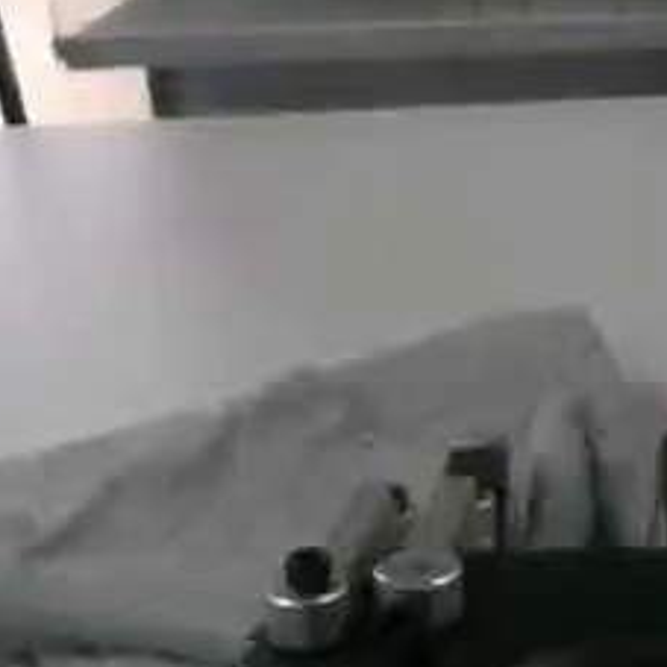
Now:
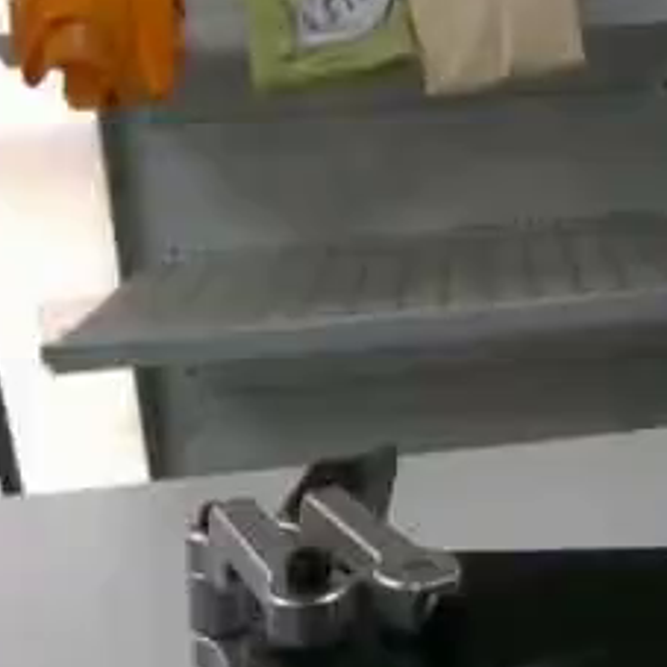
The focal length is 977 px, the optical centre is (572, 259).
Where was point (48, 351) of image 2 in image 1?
[60, 44]
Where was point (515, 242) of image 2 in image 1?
out of view
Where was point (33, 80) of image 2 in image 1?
out of view
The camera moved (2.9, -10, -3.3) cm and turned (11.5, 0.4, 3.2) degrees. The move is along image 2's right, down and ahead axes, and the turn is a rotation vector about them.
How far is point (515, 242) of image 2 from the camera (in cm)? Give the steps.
Same point in image 1: out of view, so can't triangulate
Depth: about 147.9 cm
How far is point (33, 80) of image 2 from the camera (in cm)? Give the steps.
Same point in image 1: out of view, so can't triangulate
Depth: about 110.3 cm
